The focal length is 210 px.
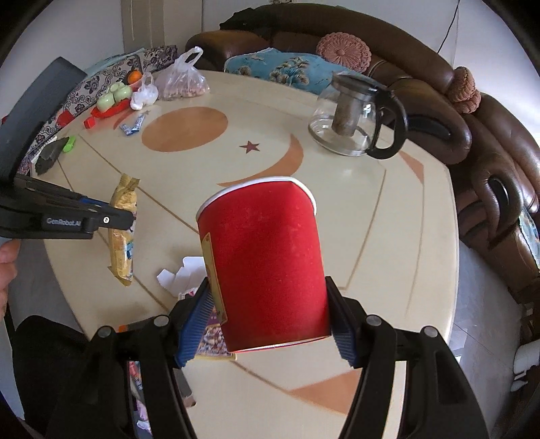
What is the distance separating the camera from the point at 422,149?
457mm

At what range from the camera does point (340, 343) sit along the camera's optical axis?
75 millimetres

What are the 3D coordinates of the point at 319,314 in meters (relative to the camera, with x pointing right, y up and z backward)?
(0.023, -0.037, -0.082)

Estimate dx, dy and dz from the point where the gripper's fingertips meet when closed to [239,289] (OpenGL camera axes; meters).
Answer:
(-0.013, 0.010, 0.044)

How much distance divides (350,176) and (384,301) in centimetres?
21.9

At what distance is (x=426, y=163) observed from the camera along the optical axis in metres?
0.42

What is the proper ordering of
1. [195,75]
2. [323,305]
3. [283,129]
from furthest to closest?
[195,75] → [283,129] → [323,305]

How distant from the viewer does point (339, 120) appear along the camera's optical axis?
1.111 ft

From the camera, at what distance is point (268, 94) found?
509 mm

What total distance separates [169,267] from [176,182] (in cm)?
14.4

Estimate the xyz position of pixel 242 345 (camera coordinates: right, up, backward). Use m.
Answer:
(-0.010, -0.049, -0.077)

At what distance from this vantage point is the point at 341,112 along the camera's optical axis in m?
0.32

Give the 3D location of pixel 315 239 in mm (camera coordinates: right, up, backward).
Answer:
(25, -6, -105)

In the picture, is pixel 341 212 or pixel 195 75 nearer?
pixel 341 212

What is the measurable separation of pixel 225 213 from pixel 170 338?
66 millimetres

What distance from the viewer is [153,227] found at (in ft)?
0.84

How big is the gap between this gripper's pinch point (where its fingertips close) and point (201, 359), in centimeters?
13.3

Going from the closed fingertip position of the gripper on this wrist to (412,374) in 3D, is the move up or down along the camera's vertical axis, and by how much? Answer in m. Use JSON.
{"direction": "down", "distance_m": 0.019}

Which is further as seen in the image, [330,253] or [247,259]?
[330,253]

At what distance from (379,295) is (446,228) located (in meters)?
0.24

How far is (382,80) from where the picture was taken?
0.91 metres

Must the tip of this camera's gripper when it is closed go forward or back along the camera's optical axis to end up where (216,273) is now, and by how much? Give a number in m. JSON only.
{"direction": "back", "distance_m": 0.035}

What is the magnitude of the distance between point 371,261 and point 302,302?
0.711 ft

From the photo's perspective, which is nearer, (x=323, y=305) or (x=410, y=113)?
(x=323, y=305)

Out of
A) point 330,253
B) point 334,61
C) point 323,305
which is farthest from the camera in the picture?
point 334,61

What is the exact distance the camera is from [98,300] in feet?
0.63

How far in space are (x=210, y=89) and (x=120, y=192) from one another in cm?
49.9
